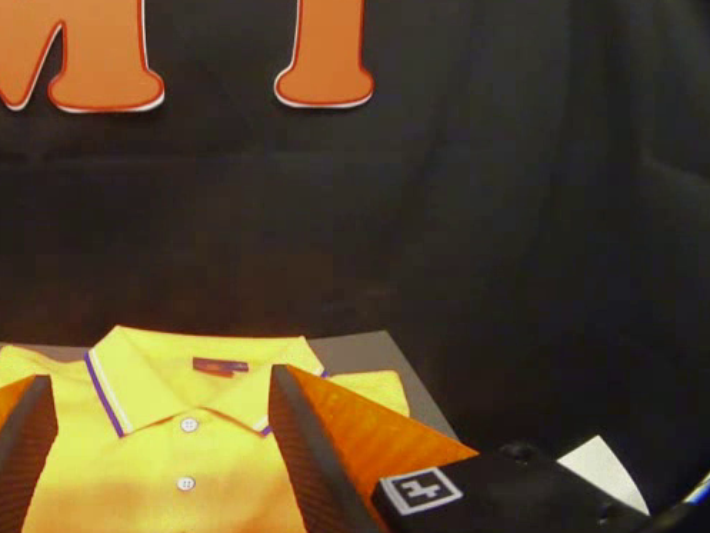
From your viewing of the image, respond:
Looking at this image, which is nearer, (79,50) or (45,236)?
(79,50)

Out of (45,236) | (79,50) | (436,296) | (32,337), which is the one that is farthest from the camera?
(436,296)

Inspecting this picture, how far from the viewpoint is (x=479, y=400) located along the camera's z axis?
1.24 m

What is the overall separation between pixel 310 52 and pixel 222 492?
594 millimetres

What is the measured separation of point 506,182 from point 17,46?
0.85 m

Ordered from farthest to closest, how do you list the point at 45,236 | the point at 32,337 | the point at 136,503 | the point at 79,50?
the point at 32,337
the point at 45,236
the point at 79,50
the point at 136,503

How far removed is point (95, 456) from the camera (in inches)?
8.58

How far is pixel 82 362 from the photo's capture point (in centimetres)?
31.7

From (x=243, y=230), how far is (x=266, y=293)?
0.475 feet

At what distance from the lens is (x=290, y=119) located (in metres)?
0.62

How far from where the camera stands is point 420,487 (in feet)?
0.28

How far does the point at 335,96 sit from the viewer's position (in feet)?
2.08

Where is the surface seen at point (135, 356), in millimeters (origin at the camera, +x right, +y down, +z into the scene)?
(-146, 76, 296)

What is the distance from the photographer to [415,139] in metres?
0.73

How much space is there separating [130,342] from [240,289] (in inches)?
17.42

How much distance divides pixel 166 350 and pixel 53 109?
1.361 feet

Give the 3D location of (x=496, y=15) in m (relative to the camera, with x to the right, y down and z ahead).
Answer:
(0.290, -0.452, 0.678)

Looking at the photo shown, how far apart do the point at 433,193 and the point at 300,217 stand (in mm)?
245

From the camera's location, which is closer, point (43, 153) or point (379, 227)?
point (43, 153)

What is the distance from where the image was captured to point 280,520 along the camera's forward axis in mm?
212

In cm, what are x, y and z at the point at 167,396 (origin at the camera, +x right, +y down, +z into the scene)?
(-10.7, 9.6, 26.5)

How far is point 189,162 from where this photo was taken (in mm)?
598

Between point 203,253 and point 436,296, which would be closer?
point 203,253
